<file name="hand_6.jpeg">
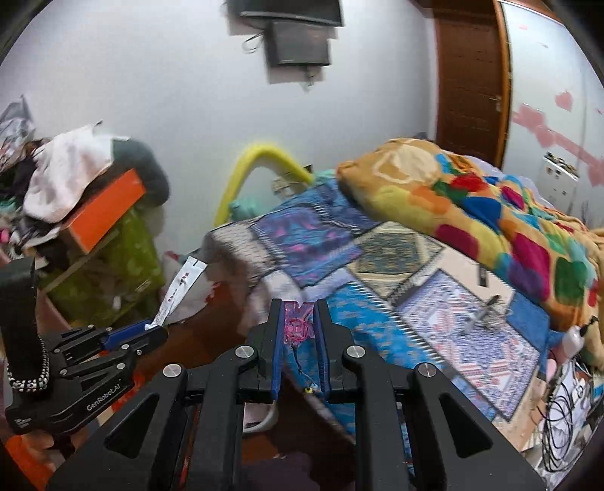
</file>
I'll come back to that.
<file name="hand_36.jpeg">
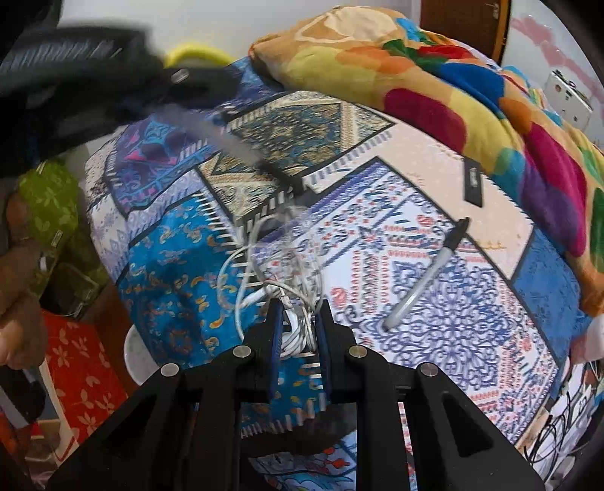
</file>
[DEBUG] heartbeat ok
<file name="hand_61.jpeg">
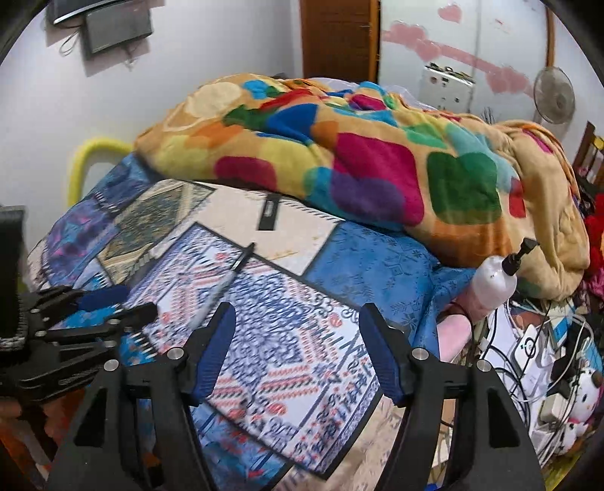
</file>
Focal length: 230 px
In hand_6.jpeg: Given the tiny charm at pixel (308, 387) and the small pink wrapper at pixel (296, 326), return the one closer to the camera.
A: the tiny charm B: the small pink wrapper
B
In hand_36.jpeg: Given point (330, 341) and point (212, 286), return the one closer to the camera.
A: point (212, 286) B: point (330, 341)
B
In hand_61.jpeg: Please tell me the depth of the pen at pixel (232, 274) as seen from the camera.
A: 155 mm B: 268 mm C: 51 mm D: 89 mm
B
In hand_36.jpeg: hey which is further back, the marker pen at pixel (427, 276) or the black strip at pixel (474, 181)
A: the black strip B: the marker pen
A
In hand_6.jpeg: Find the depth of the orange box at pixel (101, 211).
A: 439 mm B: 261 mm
A
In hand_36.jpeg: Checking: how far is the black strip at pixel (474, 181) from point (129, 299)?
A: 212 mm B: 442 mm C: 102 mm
B
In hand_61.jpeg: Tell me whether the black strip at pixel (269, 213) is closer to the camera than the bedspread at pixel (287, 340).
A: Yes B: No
B
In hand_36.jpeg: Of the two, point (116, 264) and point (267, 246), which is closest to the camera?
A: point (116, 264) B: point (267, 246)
B
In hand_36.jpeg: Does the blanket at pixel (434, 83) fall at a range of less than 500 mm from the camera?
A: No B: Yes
B
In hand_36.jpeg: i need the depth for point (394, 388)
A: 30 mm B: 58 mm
B
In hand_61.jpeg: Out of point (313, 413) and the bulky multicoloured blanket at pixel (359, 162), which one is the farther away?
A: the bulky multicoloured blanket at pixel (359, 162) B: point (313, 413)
A
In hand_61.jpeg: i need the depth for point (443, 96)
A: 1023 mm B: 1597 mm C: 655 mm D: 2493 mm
A
